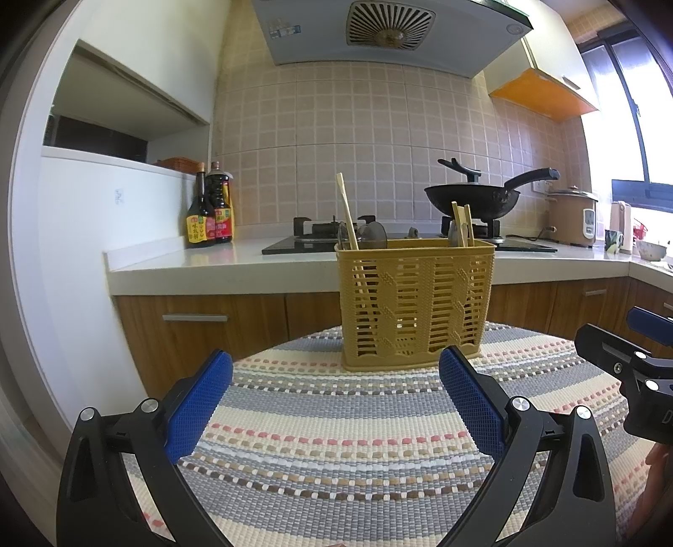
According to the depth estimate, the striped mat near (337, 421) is 0.219 meters from the camera.
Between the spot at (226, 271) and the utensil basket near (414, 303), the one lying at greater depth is the spot at (226, 271).
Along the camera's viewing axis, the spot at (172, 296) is 0.407 meters out.
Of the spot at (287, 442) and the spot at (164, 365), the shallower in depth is the spot at (287, 442).
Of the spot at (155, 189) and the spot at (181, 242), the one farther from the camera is the spot at (181, 242).
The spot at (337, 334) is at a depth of 0.390 meters.
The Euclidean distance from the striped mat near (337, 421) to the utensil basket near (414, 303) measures 0.147 meters.
